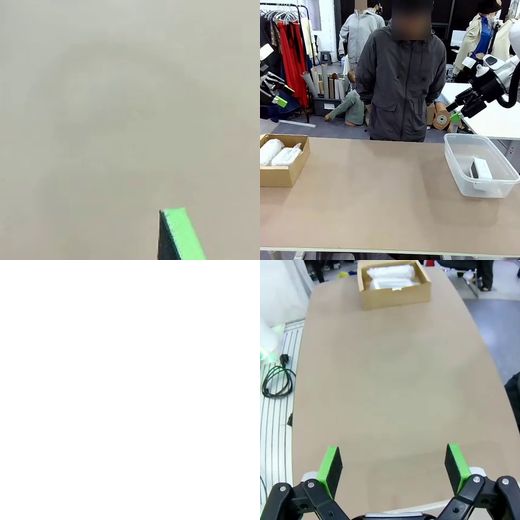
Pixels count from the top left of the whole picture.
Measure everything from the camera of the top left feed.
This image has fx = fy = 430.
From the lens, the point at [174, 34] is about 0.57 m away.
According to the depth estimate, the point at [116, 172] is 0.48 m from the camera.
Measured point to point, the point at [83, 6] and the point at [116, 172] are 0.25 m apart.
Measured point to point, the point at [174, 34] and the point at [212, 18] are 0.06 m apart.
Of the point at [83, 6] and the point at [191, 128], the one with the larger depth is the point at [83, 6].
